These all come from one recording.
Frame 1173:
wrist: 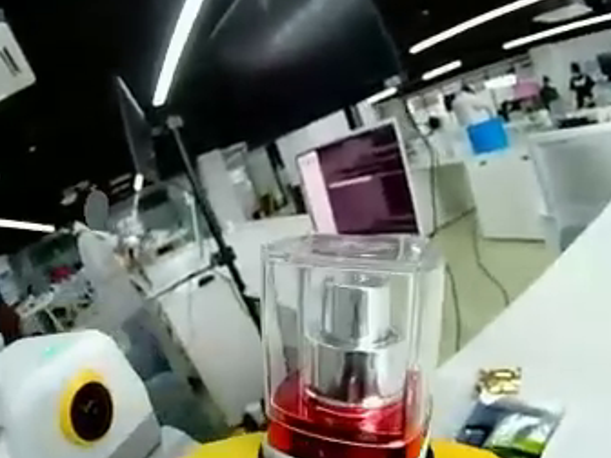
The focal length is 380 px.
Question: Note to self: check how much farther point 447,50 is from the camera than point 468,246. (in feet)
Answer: 6.5

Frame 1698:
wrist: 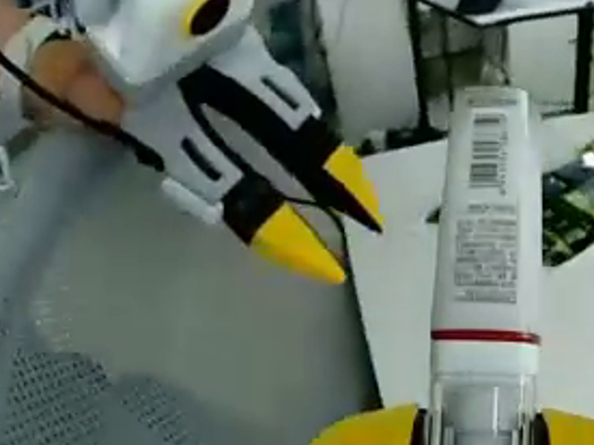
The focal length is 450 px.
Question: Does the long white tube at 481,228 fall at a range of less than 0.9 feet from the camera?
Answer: yes

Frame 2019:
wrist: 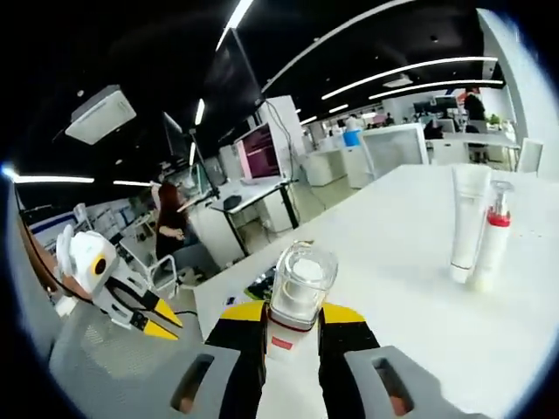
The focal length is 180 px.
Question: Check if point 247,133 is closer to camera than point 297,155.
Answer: yes

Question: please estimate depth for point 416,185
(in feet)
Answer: 1.9

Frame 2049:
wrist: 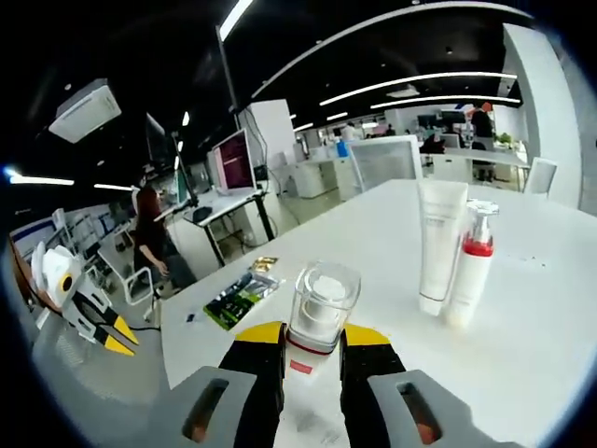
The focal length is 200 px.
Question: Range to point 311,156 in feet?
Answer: 11.5

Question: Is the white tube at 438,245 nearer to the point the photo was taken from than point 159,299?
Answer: yes

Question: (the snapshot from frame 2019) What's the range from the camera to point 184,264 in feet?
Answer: 4.5

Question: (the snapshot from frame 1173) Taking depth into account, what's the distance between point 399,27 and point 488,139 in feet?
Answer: 8.4

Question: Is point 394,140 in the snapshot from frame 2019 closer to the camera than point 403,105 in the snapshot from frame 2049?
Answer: yes

